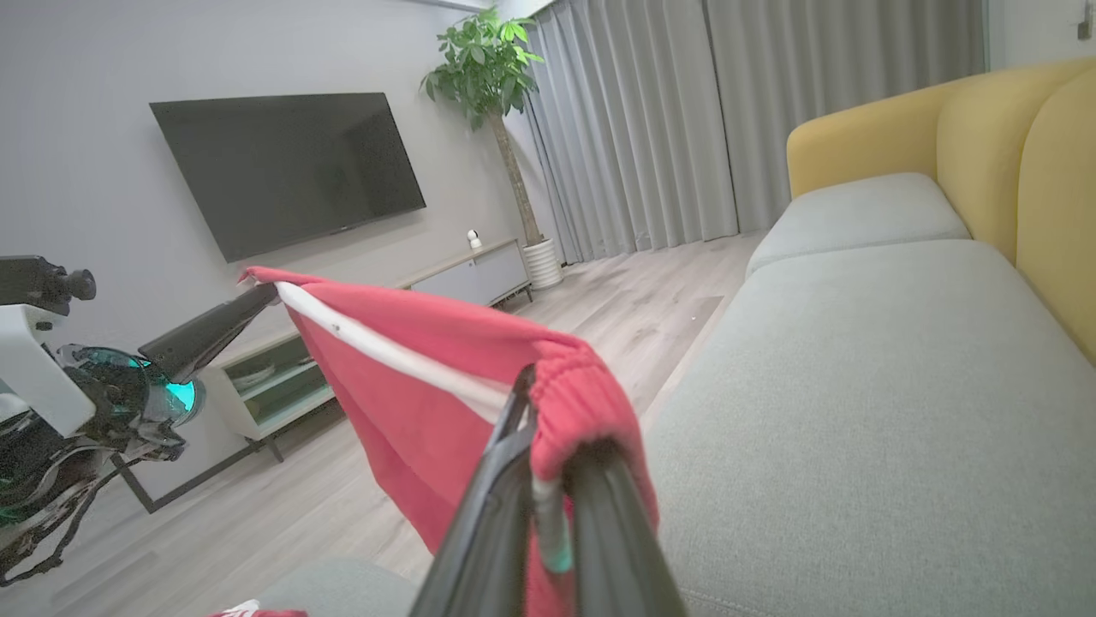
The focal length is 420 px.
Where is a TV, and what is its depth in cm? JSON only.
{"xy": [282, 172], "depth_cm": 213.5}
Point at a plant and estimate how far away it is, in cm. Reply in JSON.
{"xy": [488, 68], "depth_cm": 295.3}
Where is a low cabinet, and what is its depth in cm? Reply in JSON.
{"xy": [462, 274], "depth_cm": 268.9}
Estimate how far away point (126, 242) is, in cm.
171.3
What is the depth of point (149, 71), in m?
1.748
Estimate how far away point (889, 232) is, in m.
1.156
